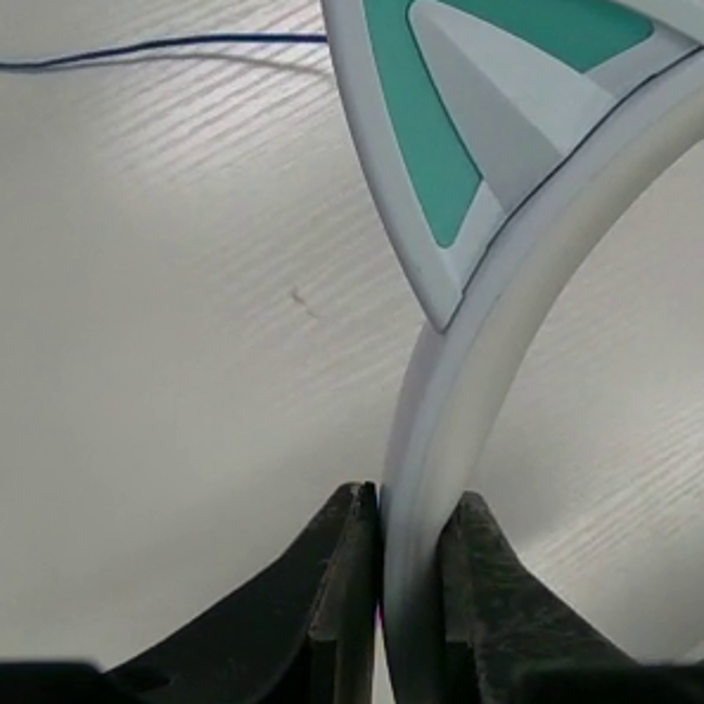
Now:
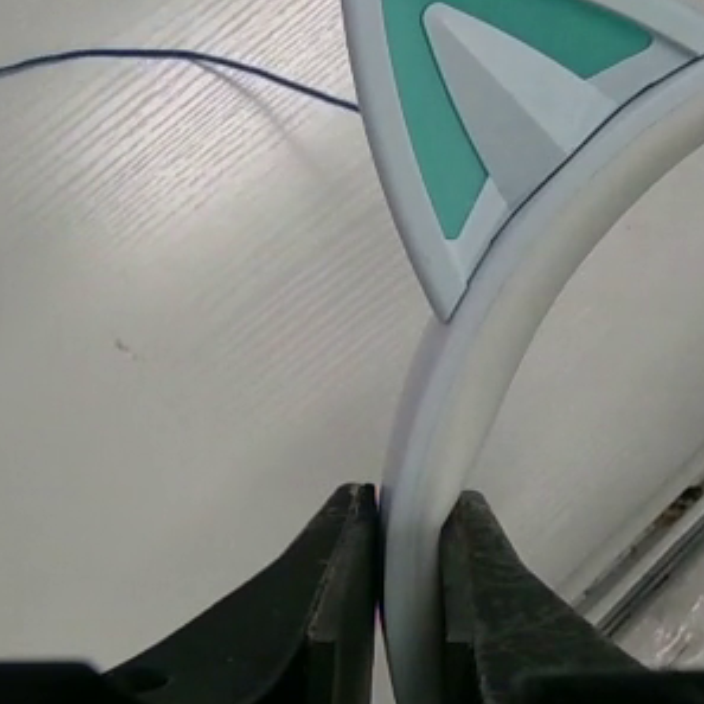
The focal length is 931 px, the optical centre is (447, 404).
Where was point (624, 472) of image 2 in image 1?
out of view
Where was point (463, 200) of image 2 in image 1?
moved
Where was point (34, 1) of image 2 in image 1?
out of view
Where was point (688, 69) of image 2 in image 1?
moved
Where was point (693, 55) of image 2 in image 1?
moved
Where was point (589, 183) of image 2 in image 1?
moved
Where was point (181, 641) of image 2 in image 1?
on the gripper
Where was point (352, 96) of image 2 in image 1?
hidden
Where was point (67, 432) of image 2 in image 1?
[218, 383]
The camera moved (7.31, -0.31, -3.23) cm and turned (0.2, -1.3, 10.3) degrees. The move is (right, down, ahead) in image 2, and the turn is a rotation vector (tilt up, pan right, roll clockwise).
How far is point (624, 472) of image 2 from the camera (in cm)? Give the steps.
Match in image 1: out of view, so can't triangulate
Depth by eye ~ 39.7 cm
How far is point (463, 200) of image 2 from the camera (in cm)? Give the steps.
Match in image 1: it moved, so can't triangulate
Depth by eye ~ 12.2 cm
